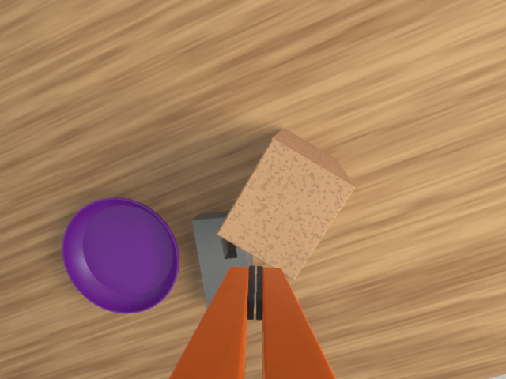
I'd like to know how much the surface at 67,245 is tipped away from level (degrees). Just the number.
70
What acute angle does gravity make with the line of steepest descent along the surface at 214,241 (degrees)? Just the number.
90
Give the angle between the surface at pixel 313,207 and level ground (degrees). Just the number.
0
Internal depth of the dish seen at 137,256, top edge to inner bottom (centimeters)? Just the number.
1.5
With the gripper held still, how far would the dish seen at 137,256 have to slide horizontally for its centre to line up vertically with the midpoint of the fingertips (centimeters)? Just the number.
15.2
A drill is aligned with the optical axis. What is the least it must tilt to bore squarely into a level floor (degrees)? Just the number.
13
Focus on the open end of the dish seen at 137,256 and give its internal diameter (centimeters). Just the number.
10.2
